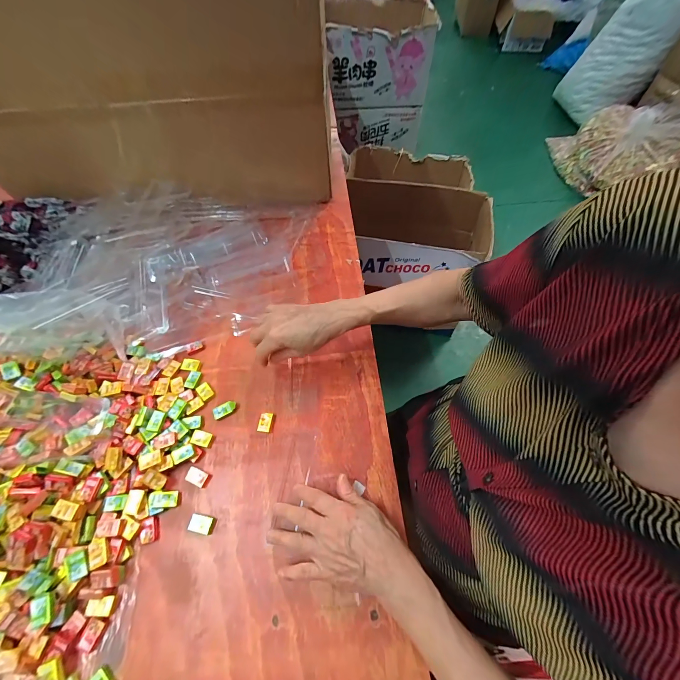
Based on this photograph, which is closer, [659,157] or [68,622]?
[68,622]

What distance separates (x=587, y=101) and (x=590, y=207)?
2.604m

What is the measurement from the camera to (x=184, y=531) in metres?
0.358

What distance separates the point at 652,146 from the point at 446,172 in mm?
1089

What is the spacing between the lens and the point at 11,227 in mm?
510

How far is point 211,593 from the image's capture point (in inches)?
12.87

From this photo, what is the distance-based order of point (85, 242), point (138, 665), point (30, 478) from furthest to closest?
1. point (85, 242)
2. point (30, 478)
3. point (138, 665)

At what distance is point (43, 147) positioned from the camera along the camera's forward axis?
19.63 inches

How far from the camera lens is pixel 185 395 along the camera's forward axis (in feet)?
1.406

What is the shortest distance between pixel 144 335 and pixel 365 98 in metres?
1.734

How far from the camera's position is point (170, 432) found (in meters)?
0.397

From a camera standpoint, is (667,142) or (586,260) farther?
(667,142)

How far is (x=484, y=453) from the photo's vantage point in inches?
11.94

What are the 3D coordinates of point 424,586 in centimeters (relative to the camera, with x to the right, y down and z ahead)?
(7.9, 22.9, 28.5)

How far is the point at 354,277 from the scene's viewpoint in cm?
54.2

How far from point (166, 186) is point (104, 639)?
25.09 inches

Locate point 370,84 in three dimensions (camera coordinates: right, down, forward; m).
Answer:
(0.155, -1.275, 1.532)

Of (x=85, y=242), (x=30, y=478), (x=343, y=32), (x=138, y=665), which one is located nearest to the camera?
(x=138, y=665)

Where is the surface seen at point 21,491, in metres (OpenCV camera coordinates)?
(-0.349, 0.166, 0.337)

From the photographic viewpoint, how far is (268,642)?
12.13 inches

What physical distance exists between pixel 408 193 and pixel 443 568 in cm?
112.0

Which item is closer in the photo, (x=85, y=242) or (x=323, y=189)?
(x=85, y=242)

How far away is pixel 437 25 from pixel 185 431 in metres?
2.075
